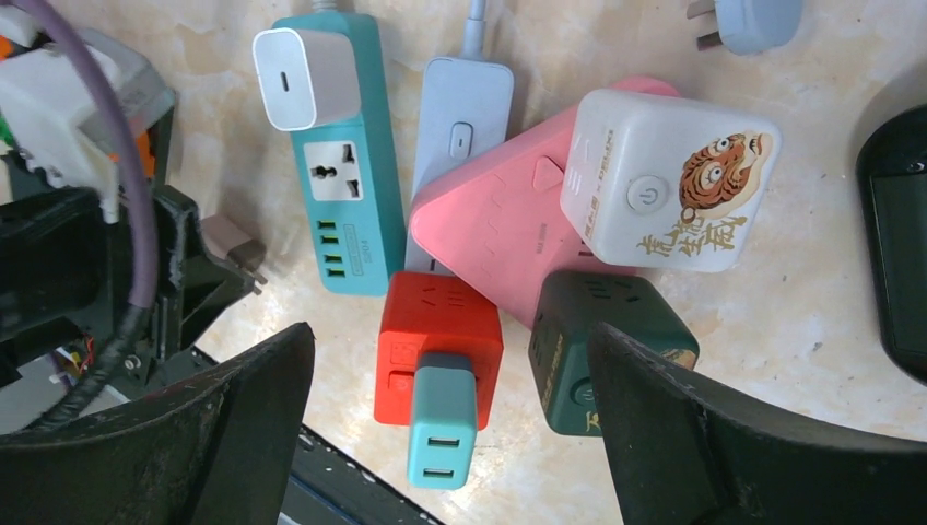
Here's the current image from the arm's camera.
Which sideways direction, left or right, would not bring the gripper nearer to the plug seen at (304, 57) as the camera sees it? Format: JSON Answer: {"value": "right"}
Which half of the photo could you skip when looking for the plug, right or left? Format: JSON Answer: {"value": "right"}
